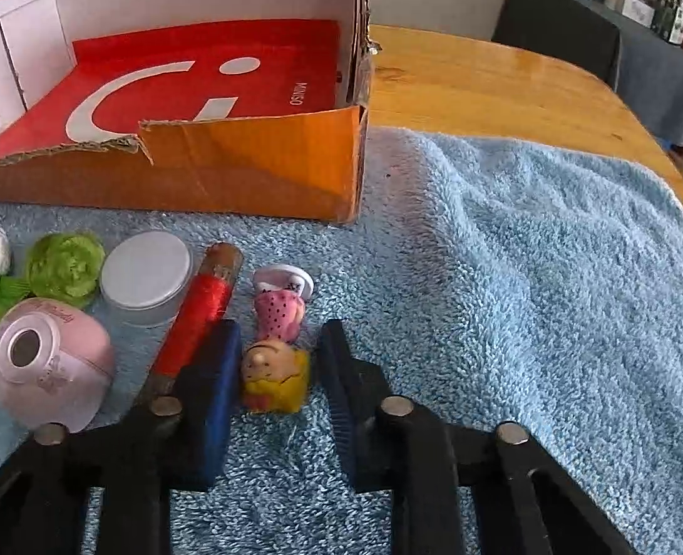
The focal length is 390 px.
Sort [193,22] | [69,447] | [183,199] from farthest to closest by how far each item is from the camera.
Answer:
1. [193,22]
2. [183,199]
3. [69,447]

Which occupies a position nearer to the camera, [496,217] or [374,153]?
[496,217]

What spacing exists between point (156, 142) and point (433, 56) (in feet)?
0.959

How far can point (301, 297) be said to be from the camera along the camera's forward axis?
130mm

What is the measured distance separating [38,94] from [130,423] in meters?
0.324

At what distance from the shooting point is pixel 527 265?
153mm

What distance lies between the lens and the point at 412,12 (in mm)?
1052

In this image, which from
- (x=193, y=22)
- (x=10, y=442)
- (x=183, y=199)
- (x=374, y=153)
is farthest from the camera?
(x=193, y=22)

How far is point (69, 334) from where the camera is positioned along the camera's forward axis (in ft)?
0.315

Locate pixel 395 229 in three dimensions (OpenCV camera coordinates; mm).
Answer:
(23, -20, 161)

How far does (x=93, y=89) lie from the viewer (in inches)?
9.23

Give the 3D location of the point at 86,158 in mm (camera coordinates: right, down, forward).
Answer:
(-92, -42, 113)

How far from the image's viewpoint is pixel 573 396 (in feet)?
0.388

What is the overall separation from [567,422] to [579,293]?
0.058 meters

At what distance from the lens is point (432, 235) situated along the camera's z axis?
15.1 centimetres

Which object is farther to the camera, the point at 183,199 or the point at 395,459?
the point at 183,199

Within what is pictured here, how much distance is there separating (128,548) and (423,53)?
37.9 cm

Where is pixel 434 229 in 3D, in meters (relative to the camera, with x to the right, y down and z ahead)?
(0.038, -0.018, 0.152)

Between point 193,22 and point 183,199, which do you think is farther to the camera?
point 193,22

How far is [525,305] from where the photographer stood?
0.457ft

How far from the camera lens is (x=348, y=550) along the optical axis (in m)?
0.089

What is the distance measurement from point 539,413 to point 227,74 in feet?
0.913

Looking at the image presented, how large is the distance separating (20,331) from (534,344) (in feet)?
0.582
